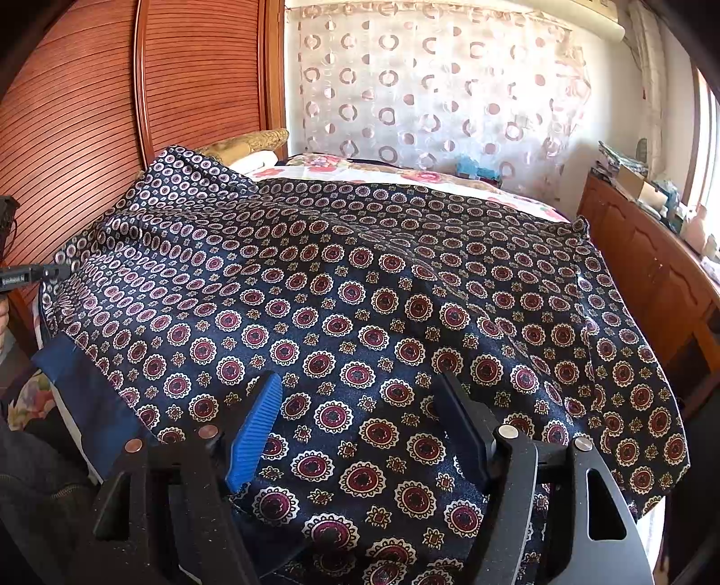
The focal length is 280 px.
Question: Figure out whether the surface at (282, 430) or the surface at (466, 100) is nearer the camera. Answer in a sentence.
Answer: It's the surface at (282, 430).

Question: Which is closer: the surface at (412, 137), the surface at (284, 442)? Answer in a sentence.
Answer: That's the surface at (284, 442).

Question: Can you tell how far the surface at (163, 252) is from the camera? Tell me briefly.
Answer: Roughly 25.2 cm.

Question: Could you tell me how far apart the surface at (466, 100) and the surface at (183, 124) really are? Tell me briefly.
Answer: approx 170.5 cm

